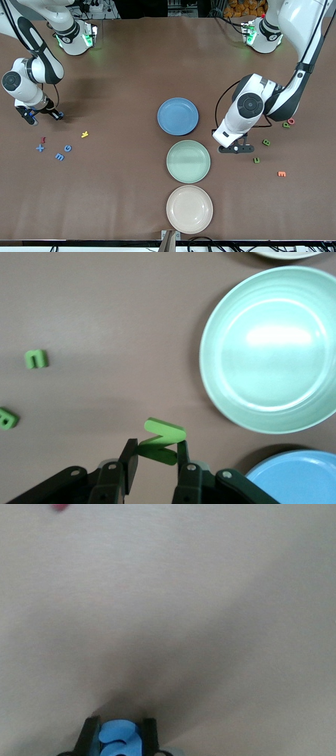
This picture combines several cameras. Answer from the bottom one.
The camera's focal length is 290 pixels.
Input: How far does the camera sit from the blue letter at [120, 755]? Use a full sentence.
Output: The blue letter at [120, 755] is at a depth of 14.2 centimeters.
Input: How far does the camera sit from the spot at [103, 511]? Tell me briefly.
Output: The spot at [103, 511] is at a depth of 14.1 centimeters.
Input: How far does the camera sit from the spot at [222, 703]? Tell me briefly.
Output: The spot at [222, 703] is at a depth of 16.2 centimeters.
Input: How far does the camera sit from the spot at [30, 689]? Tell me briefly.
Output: The spot at [30, 689] is at a depth of 14.7 centimeters.
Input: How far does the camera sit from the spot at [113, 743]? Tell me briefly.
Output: The spot at [113, 743] is at a depth of 13.9 centimeters.
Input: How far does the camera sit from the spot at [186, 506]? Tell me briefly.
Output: The spot at [186, 506] is at a depth of 14.6 centimeters.
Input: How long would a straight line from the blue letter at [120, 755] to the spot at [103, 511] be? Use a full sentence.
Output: Measured in 3D, the distance from the blue letter at [120, 755] to the spot at [103, 511] is 12.0 centimeters.
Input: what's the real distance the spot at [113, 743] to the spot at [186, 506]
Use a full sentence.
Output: The spot at [113, 743] and the spot at [186, 506] are 12.1 centimeters apart.
